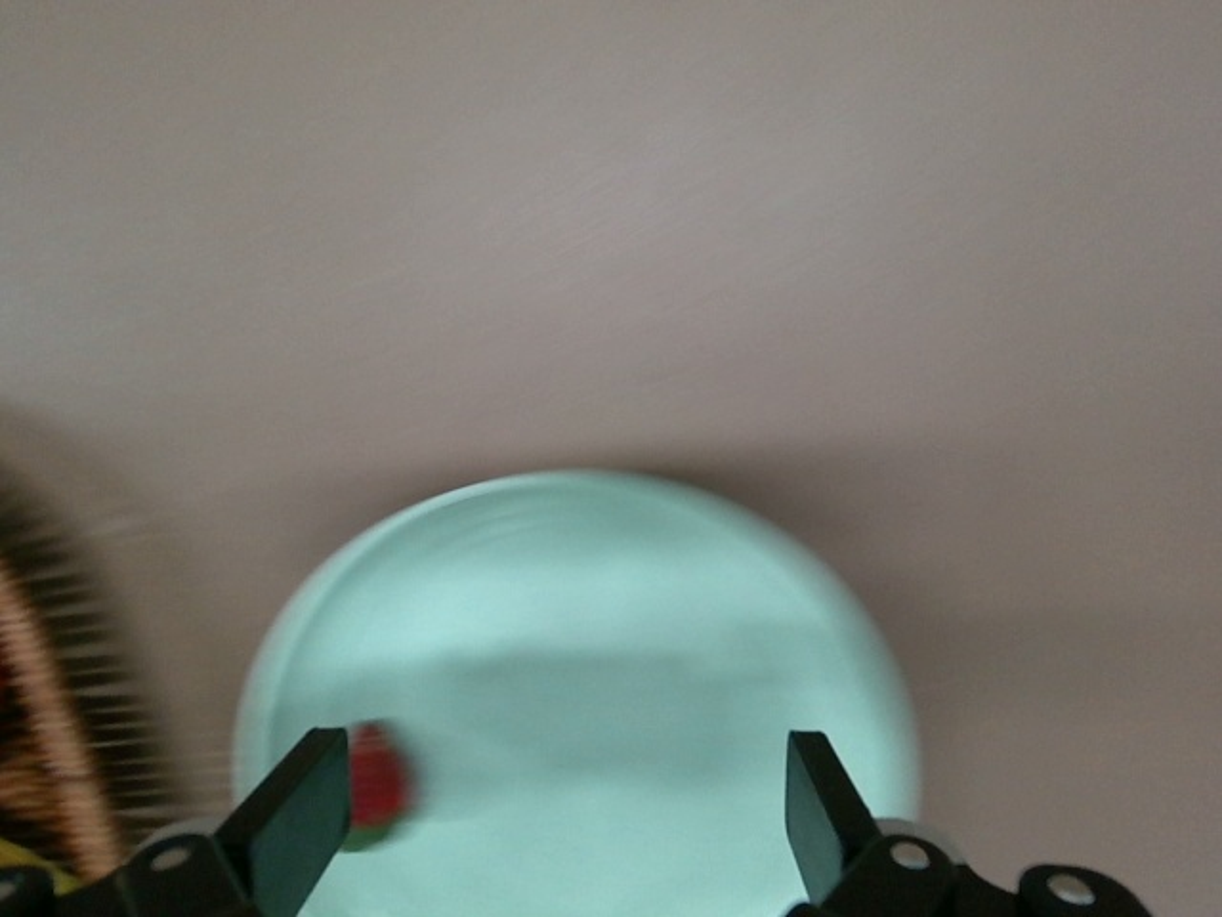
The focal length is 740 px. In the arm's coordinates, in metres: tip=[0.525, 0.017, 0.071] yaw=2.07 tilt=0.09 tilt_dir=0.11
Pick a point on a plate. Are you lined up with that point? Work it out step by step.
Plate: pixel (631, 595)
Going straight down, the gripper lands at: (592, 621)
Error right in the picture ≈ 0.013 m
Error up in the picture ≈ 0.009 m
Picture right, in the arm's axes = (cos(yaw), sin(yaw)) = (cos(2.07), sin(2.07)) = (-0.479, 0.878)
Picture up, in the arm's axes = (-sin(yaw), cos(yaw)) = (-0.878, -0.479)
Move = error right * picture right + error up * picture up = 0.013 * (-0.479, 0.878) + 0.009 * (-0.878, -0.479) = (-0.014, 0.007) m
Target = tip + move = (0.525, 0.017) + (-0.014, 0.007) = (0.511, 0.024) m
Distance to move = sqrt((-0.014)^2 + 0.007^2) = 0.016 m
Lined up (within 0.02 m)? 0.016 < 0.02, so yes
